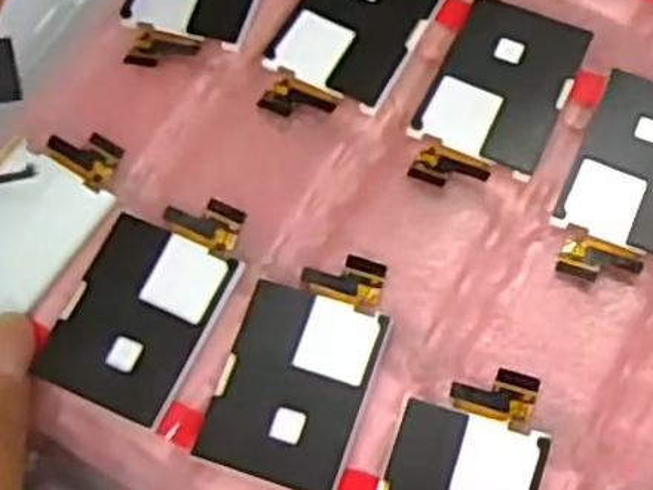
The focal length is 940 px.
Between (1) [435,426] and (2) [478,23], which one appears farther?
(2) [478,23]

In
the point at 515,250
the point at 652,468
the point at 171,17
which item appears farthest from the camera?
the point at 171,17

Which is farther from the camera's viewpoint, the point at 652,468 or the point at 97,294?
the point at 97,294

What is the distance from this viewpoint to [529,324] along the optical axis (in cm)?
23.0

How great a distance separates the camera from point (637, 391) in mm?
222

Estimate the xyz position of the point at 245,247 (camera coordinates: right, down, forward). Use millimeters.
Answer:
(-20, 1, 242)

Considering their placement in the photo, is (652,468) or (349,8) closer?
(652,468)

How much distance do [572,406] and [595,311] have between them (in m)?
0.025

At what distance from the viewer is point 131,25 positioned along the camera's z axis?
26.9 cm

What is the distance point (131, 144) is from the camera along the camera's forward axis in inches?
10.03

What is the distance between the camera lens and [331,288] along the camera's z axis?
0.235 m

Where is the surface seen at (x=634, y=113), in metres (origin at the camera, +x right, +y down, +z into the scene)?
(0.081, -0.035, 0.242)

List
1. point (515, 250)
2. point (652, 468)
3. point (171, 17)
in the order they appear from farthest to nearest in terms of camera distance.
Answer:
point (171, 17) → point (515, 250) → point (652, 468)

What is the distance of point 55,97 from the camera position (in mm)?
262

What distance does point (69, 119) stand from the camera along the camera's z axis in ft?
0.846

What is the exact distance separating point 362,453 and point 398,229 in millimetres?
57

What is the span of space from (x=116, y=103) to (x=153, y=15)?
0.029m

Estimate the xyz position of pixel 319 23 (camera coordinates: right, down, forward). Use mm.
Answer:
(-2, -61, 261)

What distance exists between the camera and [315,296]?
23.4 centimetres

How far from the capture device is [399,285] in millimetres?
236

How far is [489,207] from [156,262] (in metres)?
0.086

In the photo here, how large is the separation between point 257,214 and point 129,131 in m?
0.043
